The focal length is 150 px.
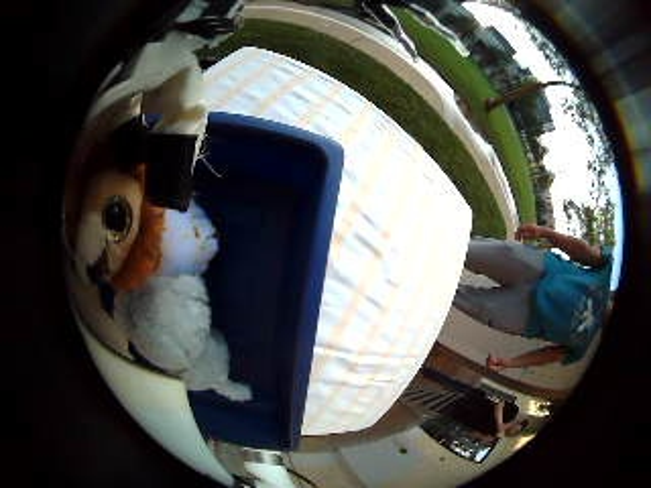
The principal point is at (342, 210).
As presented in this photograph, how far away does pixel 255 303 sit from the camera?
15.5 centimetres

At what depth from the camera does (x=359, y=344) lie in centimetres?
20.5

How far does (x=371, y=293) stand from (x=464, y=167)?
232.6 centimetres

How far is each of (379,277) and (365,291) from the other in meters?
0.03

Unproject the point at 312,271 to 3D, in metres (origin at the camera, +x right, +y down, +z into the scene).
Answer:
(-0.016, 0.030, 0.092)

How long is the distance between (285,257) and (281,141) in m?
0.12

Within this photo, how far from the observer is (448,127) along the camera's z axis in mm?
1558

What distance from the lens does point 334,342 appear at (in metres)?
0.19

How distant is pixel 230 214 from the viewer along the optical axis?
0.15 metres

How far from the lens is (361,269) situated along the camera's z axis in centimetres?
21.3

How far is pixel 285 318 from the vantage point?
4.78 inches

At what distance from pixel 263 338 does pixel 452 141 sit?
8.049 ft

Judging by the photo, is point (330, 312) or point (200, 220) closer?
point (200, 220)

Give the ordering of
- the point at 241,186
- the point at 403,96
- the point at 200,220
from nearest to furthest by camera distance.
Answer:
the point at 200,220 < the point at 241,186 < the point at 403,96

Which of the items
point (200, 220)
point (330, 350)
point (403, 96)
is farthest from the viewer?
point (403, 96)

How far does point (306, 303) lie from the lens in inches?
3.55

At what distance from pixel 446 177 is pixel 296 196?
0.34 m

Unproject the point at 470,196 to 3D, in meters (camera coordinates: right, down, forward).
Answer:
(1.775, -0.371, 1.610)

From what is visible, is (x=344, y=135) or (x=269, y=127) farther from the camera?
(x=344, y=135)

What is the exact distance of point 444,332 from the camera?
116.3cm

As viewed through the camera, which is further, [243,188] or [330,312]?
[330,312]

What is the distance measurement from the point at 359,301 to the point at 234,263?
0.572ft

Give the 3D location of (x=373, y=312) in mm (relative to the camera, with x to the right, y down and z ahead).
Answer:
(55, 139, 217)
